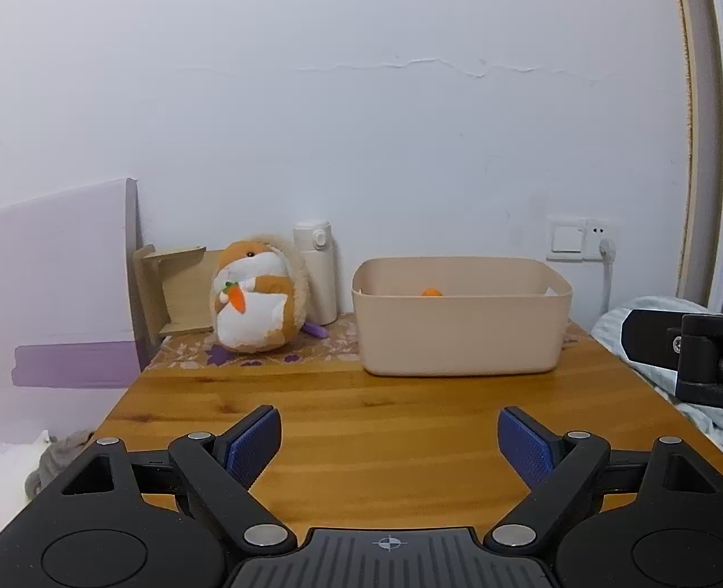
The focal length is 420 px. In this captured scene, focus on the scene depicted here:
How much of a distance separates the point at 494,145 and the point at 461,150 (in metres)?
0.065

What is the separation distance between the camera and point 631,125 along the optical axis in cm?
69.9

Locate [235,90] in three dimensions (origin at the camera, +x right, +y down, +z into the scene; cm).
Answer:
(-22.7, -36.1, 66.5)

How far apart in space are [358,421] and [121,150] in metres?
0.658

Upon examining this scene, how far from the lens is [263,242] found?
0.642m

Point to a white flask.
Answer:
(316, 270)

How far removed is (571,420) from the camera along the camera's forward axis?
42.9 centimetres

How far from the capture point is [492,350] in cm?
51.0

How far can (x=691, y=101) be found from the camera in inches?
26.45

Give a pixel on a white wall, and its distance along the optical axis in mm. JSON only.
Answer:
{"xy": [392, 112], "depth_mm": 691}

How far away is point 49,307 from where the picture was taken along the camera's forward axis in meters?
0.666

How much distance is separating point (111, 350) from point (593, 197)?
0.983 meters

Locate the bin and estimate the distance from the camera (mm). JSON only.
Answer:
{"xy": [462, 327], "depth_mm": 500}

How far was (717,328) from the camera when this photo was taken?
0.073 metres

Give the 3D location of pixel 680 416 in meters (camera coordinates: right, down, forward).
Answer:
(0.392, 0.148, 0.395)

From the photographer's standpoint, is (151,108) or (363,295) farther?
(151,108)

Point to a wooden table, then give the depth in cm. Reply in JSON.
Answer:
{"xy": [403, 451], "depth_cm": 40.8}

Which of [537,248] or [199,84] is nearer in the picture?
[199,84]

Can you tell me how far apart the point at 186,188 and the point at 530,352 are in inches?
25.05

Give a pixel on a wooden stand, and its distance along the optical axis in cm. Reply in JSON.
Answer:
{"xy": [166, 293], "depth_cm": 73.6}

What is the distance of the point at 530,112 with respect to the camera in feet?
2.279

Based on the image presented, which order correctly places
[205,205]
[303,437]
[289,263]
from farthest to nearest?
[205,205], [289,263], [303,437]

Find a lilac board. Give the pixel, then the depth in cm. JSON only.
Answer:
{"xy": [36, 293], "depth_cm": 66.0}
